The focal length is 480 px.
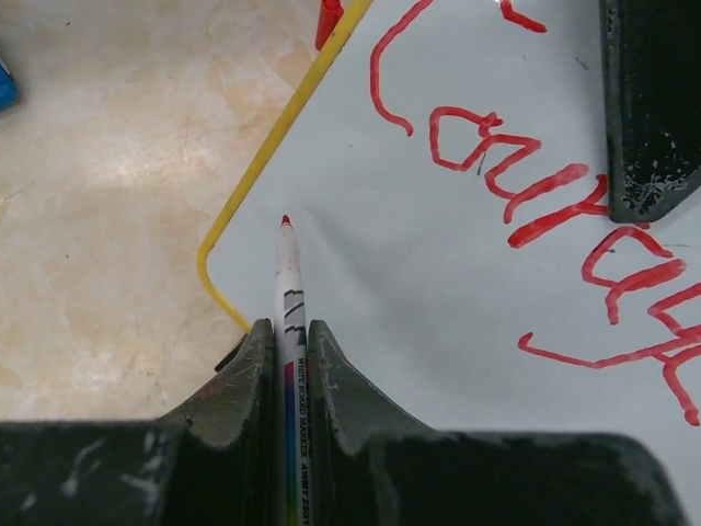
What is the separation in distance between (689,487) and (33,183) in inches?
13.46

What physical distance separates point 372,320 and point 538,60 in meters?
0.115

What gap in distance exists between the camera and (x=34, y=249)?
0.256m

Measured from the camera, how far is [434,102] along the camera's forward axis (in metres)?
0.160

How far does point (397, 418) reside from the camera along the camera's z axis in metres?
0.077

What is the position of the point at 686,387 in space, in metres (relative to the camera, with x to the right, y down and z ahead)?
(0.109, 0.041, 0.163)

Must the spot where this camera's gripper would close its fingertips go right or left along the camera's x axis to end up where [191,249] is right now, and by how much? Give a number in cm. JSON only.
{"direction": "left", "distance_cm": 7.7}

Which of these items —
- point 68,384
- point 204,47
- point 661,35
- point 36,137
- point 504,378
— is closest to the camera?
point 661,35

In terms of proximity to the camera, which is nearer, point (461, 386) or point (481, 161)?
point (481, 161)

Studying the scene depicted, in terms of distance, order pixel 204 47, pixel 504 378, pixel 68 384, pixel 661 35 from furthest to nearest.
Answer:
pixel 204 47
pixel 68 384
pixel 504 378
pixel 661 35

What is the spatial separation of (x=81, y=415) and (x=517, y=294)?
230 mm

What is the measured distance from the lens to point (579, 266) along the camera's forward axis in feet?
0.532

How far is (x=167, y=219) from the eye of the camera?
0.898 ft

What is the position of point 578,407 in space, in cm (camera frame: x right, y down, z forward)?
(8.4, 5.3, 18.1)

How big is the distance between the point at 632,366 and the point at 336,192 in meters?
0.121

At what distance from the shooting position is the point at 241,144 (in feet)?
0.954

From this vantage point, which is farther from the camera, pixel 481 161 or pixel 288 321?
pixel 481 161

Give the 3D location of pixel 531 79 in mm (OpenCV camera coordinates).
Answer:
(54, -55, 147)

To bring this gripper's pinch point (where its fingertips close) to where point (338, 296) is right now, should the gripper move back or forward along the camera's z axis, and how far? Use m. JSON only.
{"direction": "forward", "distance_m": 0.062}

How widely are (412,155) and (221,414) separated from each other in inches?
4.83

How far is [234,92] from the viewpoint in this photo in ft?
0.973

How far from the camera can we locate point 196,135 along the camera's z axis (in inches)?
11.29

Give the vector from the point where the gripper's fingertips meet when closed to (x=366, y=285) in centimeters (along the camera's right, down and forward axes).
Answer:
(2.3, -1.2, 5.3)

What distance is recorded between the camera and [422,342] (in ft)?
0.656

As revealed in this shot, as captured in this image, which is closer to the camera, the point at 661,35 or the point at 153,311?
the point at 661,35

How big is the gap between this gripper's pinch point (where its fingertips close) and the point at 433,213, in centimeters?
6.7

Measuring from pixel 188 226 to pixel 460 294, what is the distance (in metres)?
0.169
